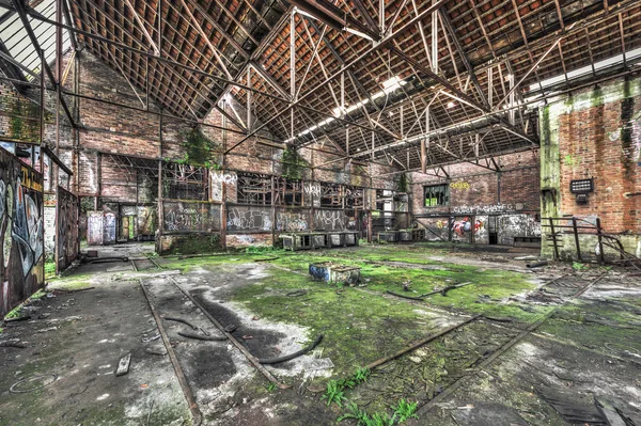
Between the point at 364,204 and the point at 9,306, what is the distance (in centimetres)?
1770

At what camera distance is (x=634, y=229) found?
25.0ft

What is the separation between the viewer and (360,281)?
6000 mm

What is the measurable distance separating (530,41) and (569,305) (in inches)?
303

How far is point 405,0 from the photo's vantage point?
16.4 ft

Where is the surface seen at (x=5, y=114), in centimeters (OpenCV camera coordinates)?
(-1264, -395, 1001)

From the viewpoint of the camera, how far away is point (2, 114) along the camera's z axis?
998cm

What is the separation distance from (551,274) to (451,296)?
161 inches

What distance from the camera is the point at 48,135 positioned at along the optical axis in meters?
10.7

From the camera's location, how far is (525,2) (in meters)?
6.69

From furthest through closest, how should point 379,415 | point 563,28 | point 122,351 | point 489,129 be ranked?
point 489,129, point 563,28, point 122,351, point 379,415

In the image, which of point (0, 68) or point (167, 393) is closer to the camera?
point (167, 393)

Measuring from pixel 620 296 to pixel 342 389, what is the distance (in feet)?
20.0

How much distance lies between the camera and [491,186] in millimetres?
17078

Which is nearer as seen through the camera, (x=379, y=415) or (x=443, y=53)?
(x=379, y=415)

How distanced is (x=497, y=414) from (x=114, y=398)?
2.94 metres

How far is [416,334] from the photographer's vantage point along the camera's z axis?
3107 millimetres

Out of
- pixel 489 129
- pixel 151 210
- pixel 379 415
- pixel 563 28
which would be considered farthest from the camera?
pixel 151 210

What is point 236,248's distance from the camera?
1285 cm

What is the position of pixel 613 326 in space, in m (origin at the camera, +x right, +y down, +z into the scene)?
(3.98, 1.54, 3.38)

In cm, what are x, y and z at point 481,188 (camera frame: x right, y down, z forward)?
(1135, -173, 1758)

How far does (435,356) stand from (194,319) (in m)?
3.23

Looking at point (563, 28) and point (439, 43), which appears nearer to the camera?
point (563, 28)
